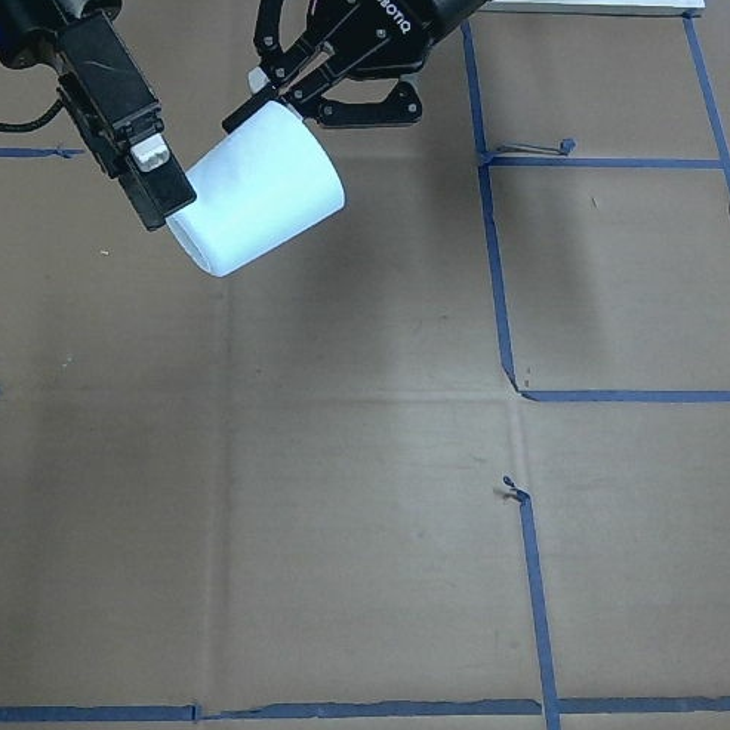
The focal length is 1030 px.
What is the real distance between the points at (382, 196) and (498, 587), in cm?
35.7
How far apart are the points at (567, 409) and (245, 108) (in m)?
0.435
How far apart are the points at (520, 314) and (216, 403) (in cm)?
27.6
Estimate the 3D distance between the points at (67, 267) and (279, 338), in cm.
19.8
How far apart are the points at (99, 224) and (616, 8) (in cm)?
58.3
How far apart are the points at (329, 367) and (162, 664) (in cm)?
26.5
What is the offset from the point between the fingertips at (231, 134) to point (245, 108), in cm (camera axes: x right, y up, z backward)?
0.8, 1.3, 1.1
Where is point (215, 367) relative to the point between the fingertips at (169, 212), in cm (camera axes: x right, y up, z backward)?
0.0, -12.2, -29.0
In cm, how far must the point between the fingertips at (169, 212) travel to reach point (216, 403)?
31.5
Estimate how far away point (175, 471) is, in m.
0.823
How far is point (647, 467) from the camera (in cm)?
84.1
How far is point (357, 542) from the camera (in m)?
0.801
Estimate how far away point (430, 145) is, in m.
0.990
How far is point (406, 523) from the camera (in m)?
0.809
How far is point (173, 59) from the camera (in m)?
1.020
